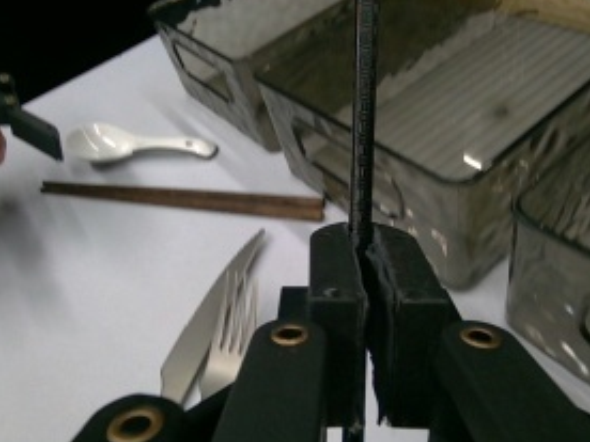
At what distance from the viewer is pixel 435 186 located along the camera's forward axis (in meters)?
0.181

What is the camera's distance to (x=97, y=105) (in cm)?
47.3

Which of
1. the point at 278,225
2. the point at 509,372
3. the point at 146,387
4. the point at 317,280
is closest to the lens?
the point at 509,372

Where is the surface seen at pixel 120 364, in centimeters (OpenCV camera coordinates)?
(-9.4, 7.7, 25.2)

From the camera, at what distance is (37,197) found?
1.276 ft

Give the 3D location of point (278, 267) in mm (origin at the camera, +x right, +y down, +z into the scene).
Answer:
(-9, 27, 267)

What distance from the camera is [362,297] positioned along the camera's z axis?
0.074 meters

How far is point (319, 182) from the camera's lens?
0.928 ft

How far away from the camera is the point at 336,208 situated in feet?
0.931

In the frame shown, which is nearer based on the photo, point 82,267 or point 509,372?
point 509,372

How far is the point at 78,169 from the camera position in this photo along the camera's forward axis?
1.312 ft

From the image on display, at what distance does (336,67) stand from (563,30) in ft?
0.608

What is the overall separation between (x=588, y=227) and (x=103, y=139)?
1.169ft

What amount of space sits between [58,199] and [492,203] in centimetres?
33.1

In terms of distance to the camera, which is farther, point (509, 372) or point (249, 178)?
point (249, 178)

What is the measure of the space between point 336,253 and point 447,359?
32 millimetres

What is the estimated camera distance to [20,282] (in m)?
0.322
